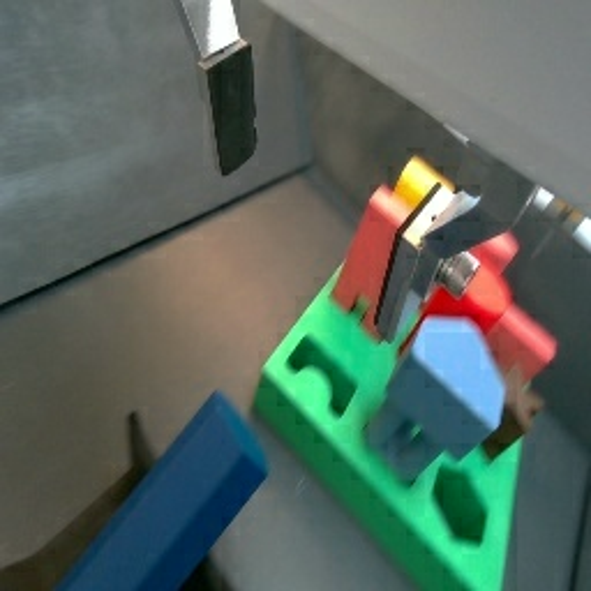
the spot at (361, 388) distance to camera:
13 inches
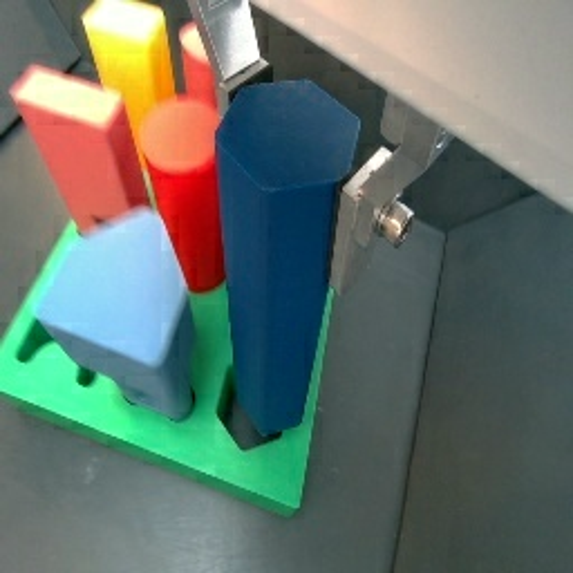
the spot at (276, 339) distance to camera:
6 inches
